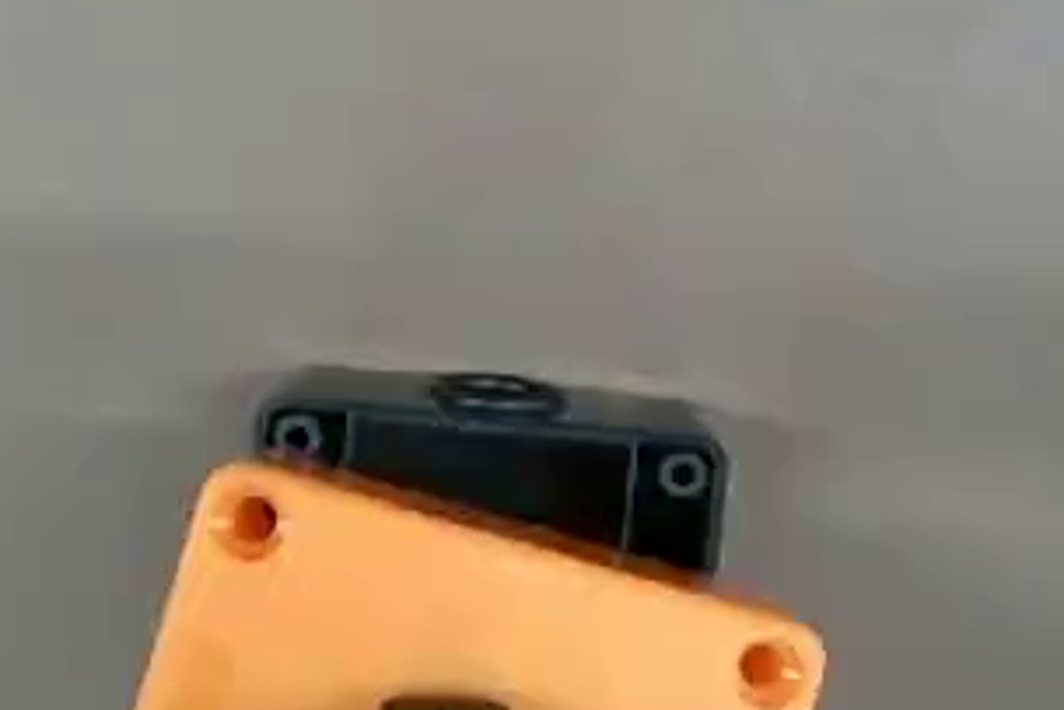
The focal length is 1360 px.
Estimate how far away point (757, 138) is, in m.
0.224
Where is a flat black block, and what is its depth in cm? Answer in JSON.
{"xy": [491, 456], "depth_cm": 19.9}
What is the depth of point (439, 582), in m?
0.163
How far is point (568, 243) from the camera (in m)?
0.226
